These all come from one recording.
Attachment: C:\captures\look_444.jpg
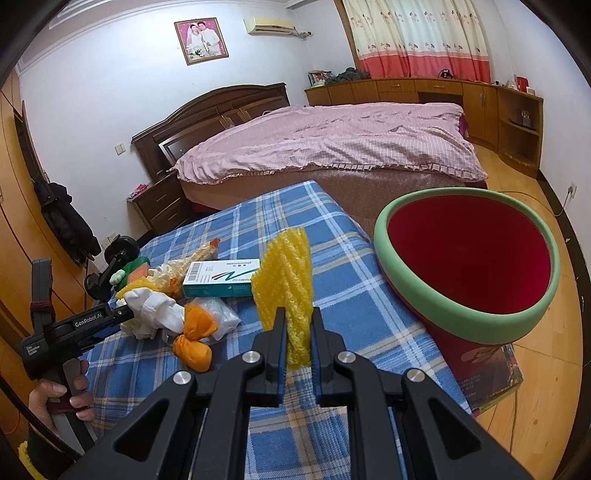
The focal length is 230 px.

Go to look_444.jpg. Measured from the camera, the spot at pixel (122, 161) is 143cm away.
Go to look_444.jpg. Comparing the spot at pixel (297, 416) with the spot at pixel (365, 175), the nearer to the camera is the spot at pixel (297, 416).
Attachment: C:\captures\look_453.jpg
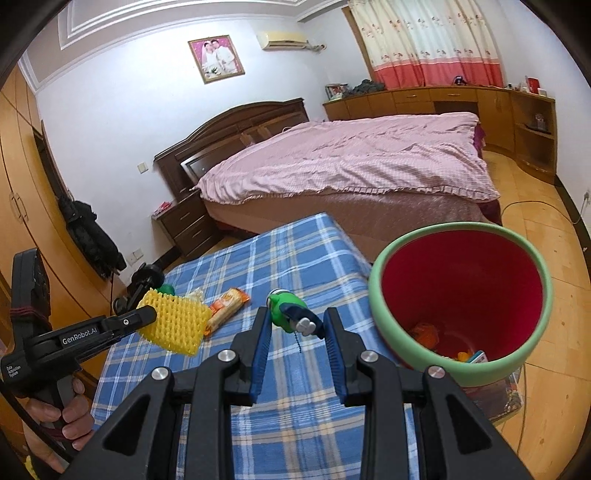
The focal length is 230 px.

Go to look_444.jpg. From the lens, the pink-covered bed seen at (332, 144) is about 81cm away.
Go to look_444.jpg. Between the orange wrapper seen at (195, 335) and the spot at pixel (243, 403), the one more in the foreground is the spot at pixel (243, 403).
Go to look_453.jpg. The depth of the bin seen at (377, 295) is 23cm.
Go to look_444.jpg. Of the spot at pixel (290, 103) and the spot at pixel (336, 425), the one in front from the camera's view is the spot at pixel (336, 425).
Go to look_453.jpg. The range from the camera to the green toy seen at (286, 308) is 11cm.
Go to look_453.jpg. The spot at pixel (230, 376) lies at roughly 7cm from the camera.
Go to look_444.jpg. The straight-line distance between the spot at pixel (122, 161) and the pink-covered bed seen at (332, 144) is 182cm.
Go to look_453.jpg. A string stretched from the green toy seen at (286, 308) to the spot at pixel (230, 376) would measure 5cm.
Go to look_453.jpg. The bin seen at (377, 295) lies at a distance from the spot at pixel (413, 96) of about 303cm.
